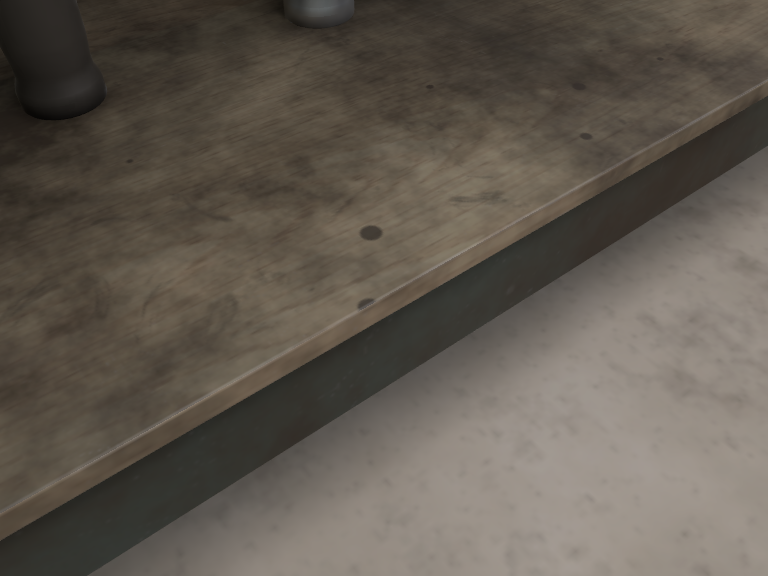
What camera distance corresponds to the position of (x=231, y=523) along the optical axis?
0.528m

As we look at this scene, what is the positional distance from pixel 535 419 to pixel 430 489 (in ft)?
0.353

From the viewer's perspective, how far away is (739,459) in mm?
562

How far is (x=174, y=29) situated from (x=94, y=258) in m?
0.250

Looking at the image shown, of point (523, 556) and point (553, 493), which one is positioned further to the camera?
point (553, 493)

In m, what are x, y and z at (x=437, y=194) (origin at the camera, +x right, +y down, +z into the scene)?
(0.029, -0.051, 0.400)

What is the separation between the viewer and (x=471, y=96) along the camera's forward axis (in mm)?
472

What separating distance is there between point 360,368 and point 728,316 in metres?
0.434

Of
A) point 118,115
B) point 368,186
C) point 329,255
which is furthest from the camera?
point 118,115

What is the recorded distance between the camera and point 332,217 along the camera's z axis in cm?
38.7

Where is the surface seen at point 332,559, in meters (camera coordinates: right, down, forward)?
(-0.036, 0.190, 0.508)

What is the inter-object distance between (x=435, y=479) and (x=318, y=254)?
256mm

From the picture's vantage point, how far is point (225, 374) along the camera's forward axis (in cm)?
31.3

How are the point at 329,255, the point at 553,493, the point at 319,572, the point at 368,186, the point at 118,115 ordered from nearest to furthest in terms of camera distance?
the point at 329,255, the point at 368,186, the point at 118,115, the point at 319,572, the point at 553,493

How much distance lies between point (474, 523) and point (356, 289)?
0.258m

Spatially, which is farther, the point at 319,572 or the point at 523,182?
the point at 319,572

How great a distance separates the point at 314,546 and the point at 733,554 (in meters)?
0.294

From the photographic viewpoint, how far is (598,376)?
2.032 ft

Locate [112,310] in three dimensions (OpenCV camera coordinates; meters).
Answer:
(-0.127, 0.011, 0.340)

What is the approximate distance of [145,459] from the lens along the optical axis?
1.036 ft

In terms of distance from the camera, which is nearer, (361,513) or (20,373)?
(20,373)

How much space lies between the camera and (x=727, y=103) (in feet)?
1.526

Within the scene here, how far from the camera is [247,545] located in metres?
0.516
